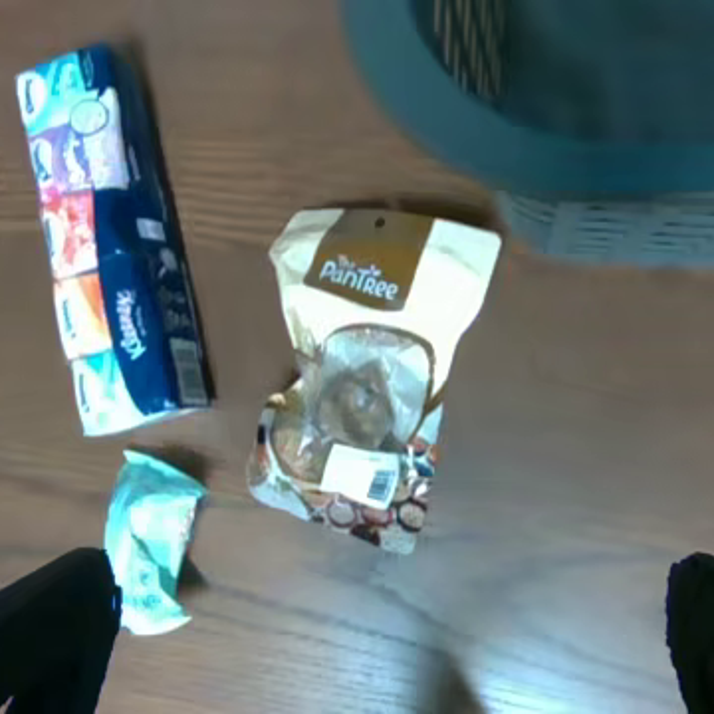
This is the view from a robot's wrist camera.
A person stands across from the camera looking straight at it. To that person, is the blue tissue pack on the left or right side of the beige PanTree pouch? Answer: right
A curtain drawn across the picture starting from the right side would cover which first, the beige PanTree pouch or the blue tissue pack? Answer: the beige PanTree pouch
